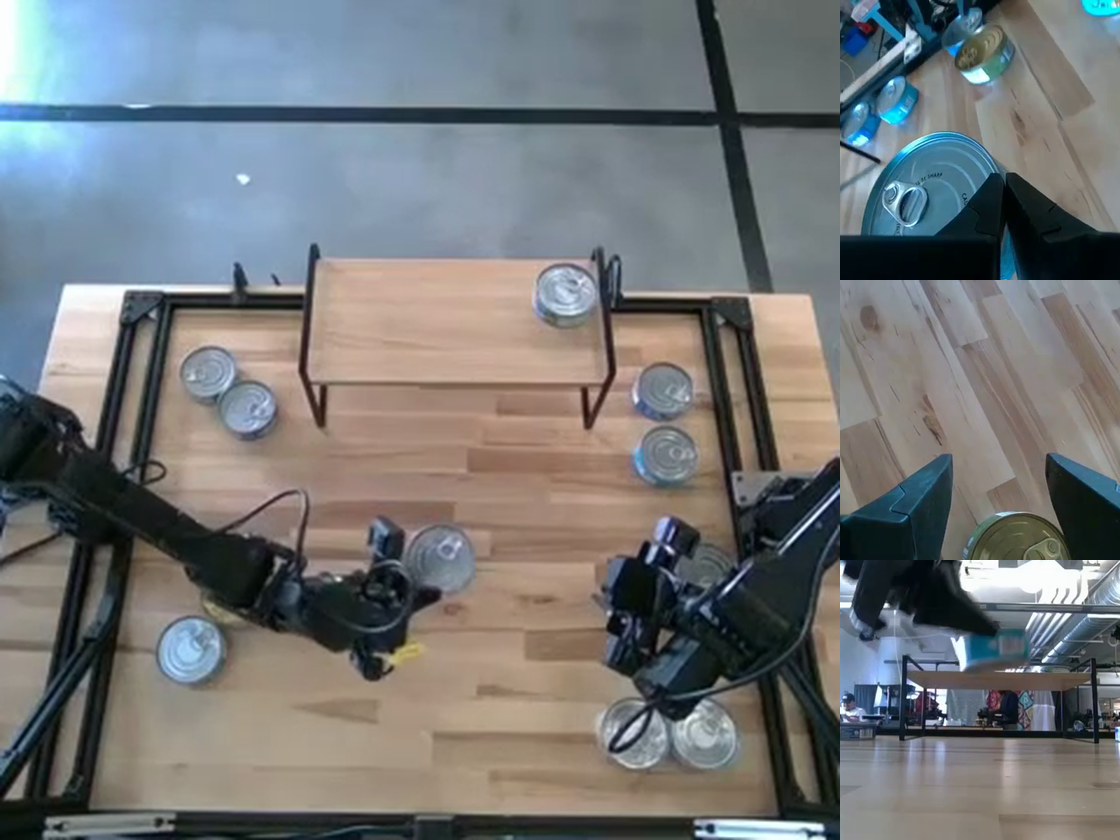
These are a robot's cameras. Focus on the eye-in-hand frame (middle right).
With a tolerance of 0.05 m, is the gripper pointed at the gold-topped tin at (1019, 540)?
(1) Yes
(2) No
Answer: 2
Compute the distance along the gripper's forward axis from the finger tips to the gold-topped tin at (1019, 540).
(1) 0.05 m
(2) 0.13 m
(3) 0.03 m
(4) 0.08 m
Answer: 1
